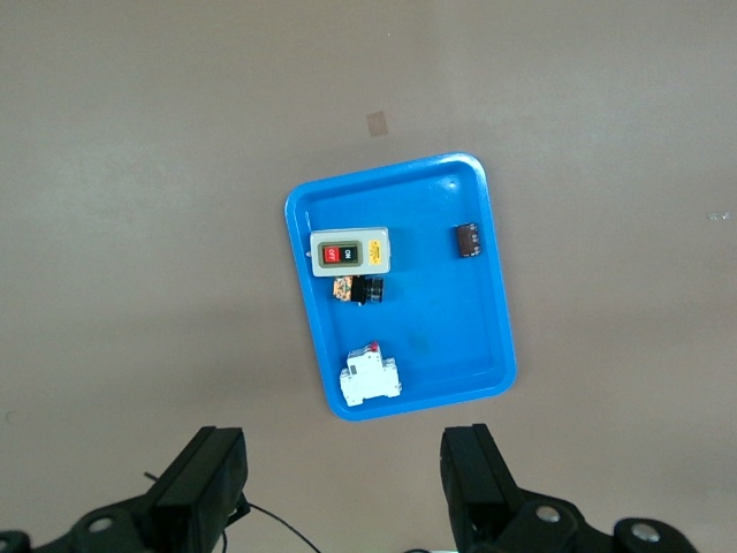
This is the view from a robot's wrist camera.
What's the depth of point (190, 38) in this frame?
About 57.4 cm.
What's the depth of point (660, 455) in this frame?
About 65.2 cm.
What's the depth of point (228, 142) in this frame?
About 59.4 cm.
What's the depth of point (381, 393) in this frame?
About 60.3 cm.
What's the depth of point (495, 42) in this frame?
About 56.8 cm.
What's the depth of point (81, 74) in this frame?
About 58.4 cm.
